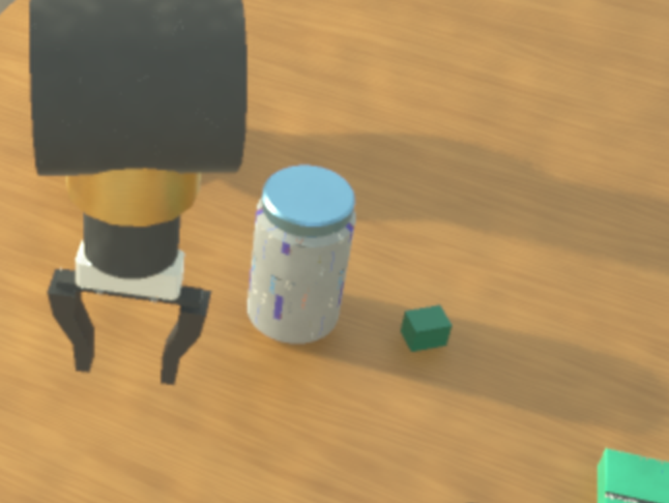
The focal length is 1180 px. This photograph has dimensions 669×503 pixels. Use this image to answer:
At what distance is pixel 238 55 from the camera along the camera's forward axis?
0.595 meters

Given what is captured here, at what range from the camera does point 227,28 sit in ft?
1.962

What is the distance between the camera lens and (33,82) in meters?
0.576

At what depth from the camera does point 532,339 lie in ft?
3.251

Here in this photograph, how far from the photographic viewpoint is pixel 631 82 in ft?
4.196

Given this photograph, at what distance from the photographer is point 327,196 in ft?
2.916

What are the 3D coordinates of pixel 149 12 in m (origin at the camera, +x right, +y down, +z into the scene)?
(-0.093, -0.121, 0.594)

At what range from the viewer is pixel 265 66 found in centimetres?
123.2

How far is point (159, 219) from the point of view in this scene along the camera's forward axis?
2.139ft

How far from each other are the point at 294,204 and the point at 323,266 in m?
0.053

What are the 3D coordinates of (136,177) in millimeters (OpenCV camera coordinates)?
(-106, -40, 628)

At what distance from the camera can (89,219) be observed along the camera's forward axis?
67.0cm

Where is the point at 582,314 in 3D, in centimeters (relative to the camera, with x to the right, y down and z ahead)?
(20.4, 5.3, 101.9)
